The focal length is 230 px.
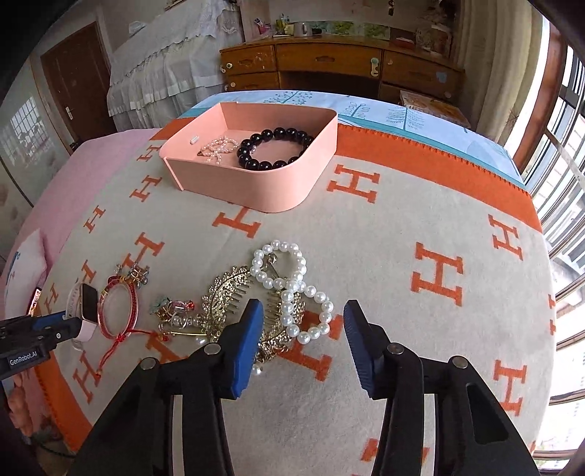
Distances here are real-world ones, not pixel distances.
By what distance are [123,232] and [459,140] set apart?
487 mm

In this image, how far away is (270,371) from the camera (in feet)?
0.415

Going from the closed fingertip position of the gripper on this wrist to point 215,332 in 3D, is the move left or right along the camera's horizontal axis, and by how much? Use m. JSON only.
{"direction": "left", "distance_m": 0.060}

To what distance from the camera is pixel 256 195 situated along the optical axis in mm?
178

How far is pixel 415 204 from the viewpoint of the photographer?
0.188 metres

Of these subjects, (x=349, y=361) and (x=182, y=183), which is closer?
(x=349, y=361)

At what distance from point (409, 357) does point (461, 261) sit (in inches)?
5.15

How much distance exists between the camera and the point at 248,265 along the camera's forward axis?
0.549ft

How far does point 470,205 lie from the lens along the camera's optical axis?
0.603 ft

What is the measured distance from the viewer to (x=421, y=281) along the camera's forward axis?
0.149m

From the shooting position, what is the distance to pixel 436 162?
0.721 ft

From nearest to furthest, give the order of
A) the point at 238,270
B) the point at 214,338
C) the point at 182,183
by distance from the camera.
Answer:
the point at 214,338
the point at 238,270
the point at 182,183

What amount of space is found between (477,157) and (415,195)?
17.3 cm

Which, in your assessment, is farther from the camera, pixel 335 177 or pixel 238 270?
pixel 335 177

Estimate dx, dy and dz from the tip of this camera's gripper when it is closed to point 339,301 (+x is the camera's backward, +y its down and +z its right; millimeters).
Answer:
(-19, -3, 24)

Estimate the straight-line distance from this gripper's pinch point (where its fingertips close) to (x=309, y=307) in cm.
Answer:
1.9

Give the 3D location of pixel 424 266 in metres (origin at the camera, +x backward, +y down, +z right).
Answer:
(-0.155, 0.011, 0.095)

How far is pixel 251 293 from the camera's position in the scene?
156 mm

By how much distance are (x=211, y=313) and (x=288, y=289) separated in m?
0.058

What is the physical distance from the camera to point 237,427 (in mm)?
106

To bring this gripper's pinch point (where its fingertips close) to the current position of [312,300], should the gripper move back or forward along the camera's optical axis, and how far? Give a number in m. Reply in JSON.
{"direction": "forward", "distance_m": 0.021}

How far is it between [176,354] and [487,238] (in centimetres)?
28.6

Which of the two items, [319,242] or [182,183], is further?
[182,183]

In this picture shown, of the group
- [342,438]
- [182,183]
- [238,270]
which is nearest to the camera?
[342,438]

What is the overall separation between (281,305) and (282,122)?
0.218m

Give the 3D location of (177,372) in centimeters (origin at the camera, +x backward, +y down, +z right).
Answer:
(-6.3, 4.4, -4.5)

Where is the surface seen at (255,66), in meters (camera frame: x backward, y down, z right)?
(-0.832, -0.940, -0.242)
